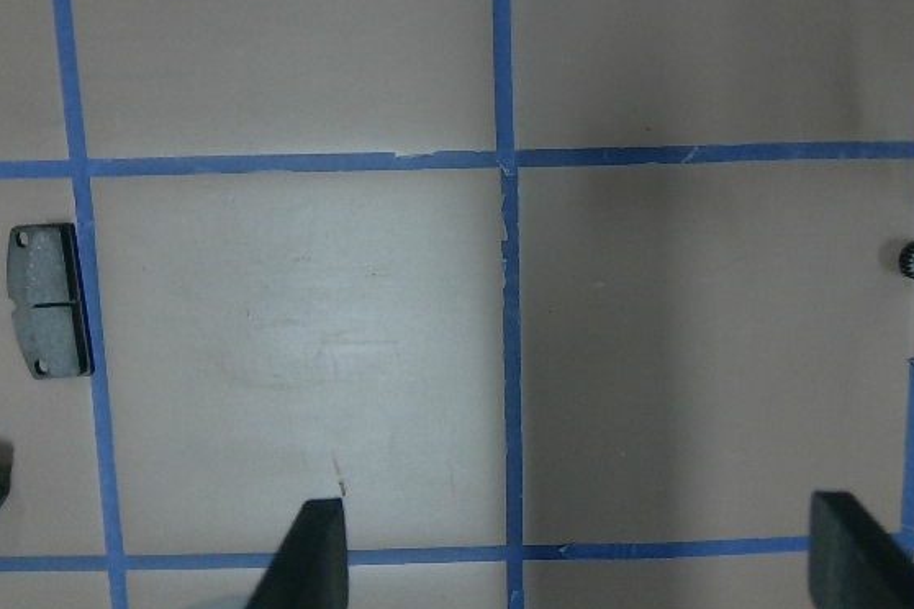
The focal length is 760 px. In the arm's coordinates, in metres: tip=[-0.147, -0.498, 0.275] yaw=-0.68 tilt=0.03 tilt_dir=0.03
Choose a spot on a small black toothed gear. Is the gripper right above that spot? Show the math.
Small black toothed gear: at (908, 259)
Where the gripper would land: (528, 293)
Gap right in the picture ~ 0.218 m
Gap up in the picture ~ 0.015 m
Picture right, in the arm's axes = (cos(yaw), sin(yaw)) = (cos(-0.68), sin(-0.68)) = (0.778, -0.629)
Picture up, in the arm's axes = (-sin(yaw), cos(yaw)) = (0.629, 0.778)
Move = gap right * picture right + gap up * picture up = 0.218 * (0.778, -0.629) + 0.015 * (0.629, 0.778) = (0.179, -0.125) m
New position = tip + move = (-0.147, -0.498) + (0.179, -0.125) = (0.032, -0.623) m
Distance to move = sqrt(0.179**2 + (-0.125)**2) = 0.218 m
Lined up (within 0.02 m)? 0.218 >= 0.02, so no
